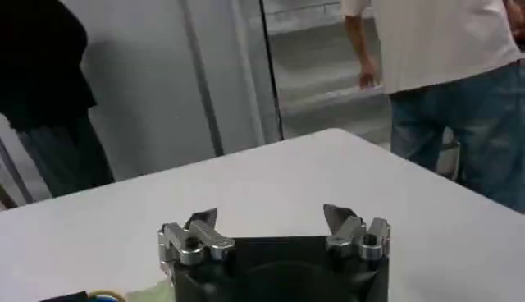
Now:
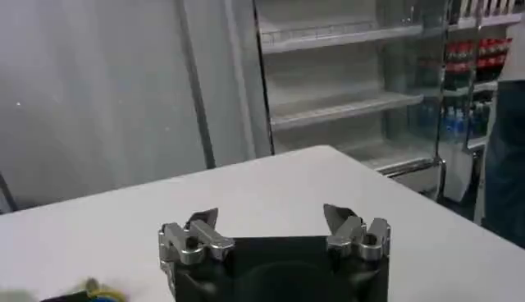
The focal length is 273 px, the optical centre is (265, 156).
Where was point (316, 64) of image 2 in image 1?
[324, 44]
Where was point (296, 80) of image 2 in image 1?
[304, 62]
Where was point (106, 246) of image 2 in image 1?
[108, 241]
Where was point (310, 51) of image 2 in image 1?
[318, 30]
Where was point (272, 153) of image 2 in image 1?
[282, 138]
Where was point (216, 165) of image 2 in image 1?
[224, 152]
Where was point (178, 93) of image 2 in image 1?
[183, 80]
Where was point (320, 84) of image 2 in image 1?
[329, 65]
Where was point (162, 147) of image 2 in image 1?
[169, 136]
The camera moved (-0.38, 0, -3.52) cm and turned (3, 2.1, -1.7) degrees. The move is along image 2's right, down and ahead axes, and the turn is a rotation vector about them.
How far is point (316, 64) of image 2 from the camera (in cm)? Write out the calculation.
Same point in image 1: (324, 44)
Lens distortion: small
With the camera's turn undone = (324, 44) rotated by (-3, -2.1, 1.7) degrees = (316, 63)
Parallax in y = 63 - 64 = -1 px, too small to triangulate
Estimated depth ≈ 171.8 cm
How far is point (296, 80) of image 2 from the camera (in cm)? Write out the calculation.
Same point in image 1: (304, 62)
Lens distortion: small
With the camera's turn undone = (304, 62) rotated by (-3, -2.1, 1.7) degrees = (296, 79)
Parallax in y = 79 - 80 = -1 px, too small to triangulate
Estimated depth ≈ 171.7 cm
